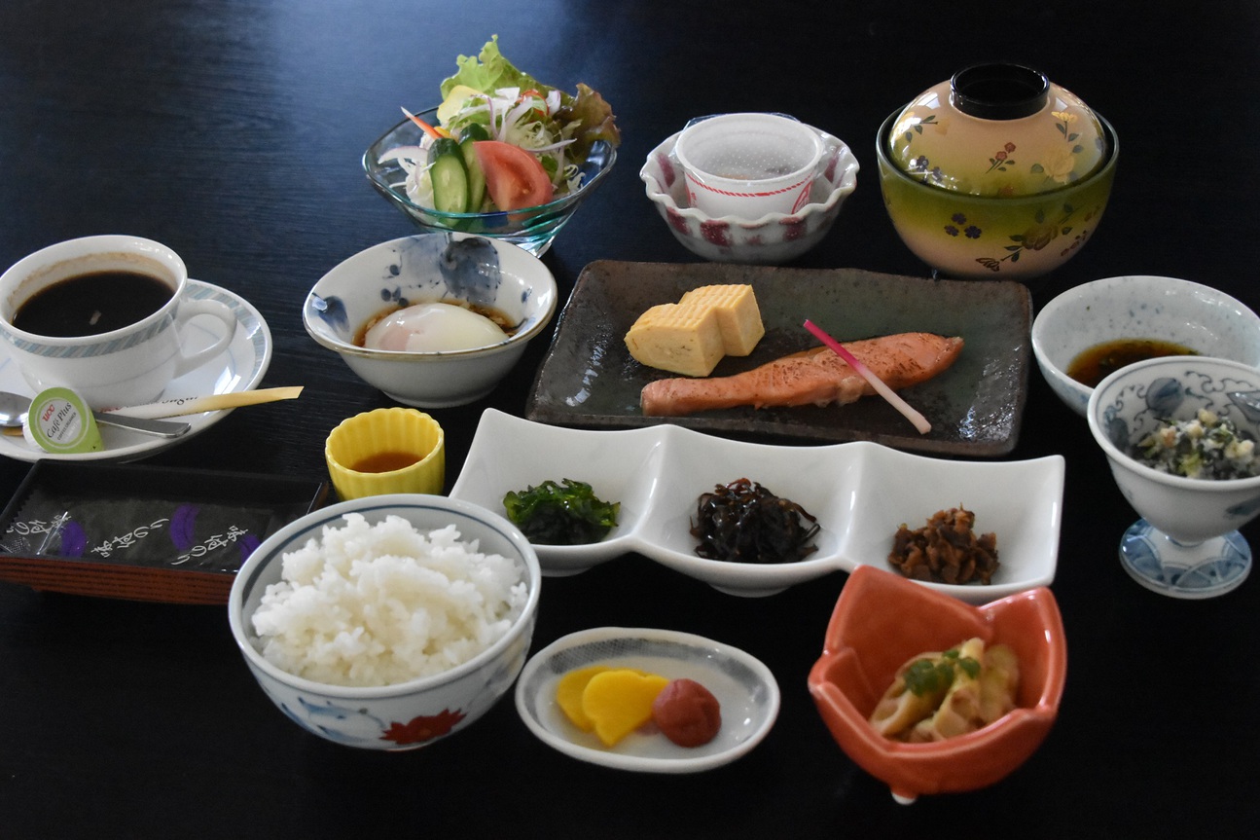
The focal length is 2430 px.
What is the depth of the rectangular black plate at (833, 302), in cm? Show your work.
Endpoints: (553, 336), (1028, 371)
Physical span ≈ 25.3 cm
Span in the image = sqrt((1028 - 553)^2 + (371 - 336)^2) = 476 px
Depth = focal length * physical span / span in the image = 2430 * 25.3 / 476 = 129.2 cm
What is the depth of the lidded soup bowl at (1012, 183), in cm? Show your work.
Endpoints: (876, 160), (1117, 160)
Physical span ≈ 12.6 cm
Span in the image = 1117 - 876 = 241 px
Depth = focal length * physical span / span in the image = 2430 * 12.6 / 241 = 127.0 cm
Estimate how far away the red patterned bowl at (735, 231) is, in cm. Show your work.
Endpoints: (640, 178), (858, 168)
Physical span ≈ 12.0 cm
Span in the image = sqrt((858 - 640)^2 + (178 - 168)^2) = 218 px
Depth = focal length * physical span / span in the image = 2430 * 12.0 / 218 = 133.8 cm
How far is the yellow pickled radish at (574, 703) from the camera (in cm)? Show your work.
Endpoints: (601, 666), (582, 731)
Physical span ≈ 3.0 cm
Span in the image = sqrt((601 - 582)^2 + (731 - 666)^2) = 68 px
Depth = focal length * physical span / span in the image = 2430 * 3.0 / 68 = 107.2 cm
